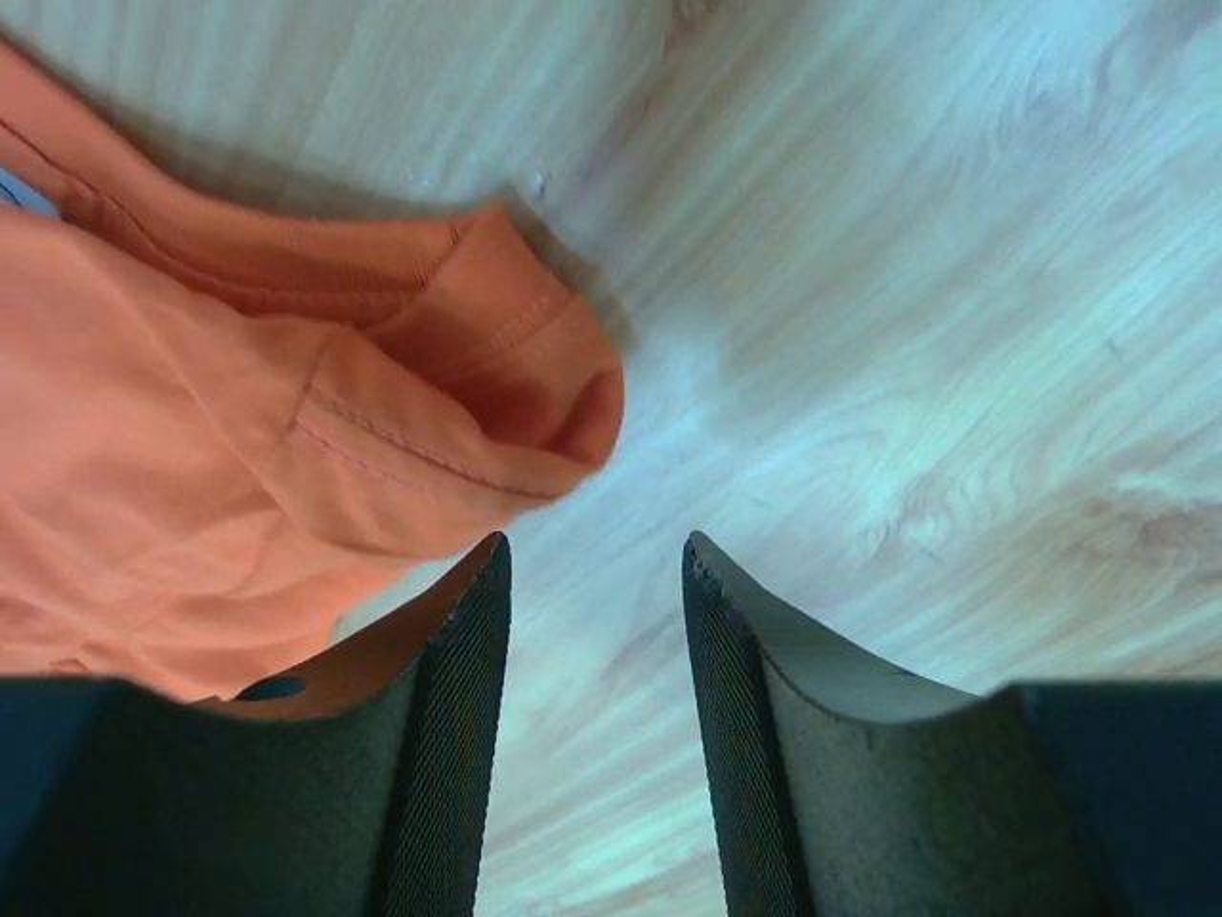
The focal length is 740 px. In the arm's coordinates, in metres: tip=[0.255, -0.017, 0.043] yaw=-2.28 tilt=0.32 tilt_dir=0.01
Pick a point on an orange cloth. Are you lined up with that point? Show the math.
Orange cloth: at (264, 411)
Spot straight below the gripper: (626, 466)
Gap right in the picture ≈ -0.064 m
Gap up in the picture ≈ 0.029 m
Picture right, in the arm's axes = (cos(yaw), sin(yaw)) = (cos(-2.28), sin(-2.28)) = (-0.651, -0.759)
Picture up, in the arm's axes = (-sin(yaw), cos(yaw)) = (0.759, -0.651)
Move = gap right * picture right + gap up * picture up = -0.064 * (-0.651, -0.759) + 0.029 * (0.759, -0.651) = (0.064, 0.030) m
Target = tip + move = (0.255, -0.017) + (0.064, 0.030) = (0.319, 0.013) m
Distance to move = sqrt(0.064^2 + 0.030^2) = 0.071 m
Lined up (within 0.02 m)? 0.071 >= 0.02, so no
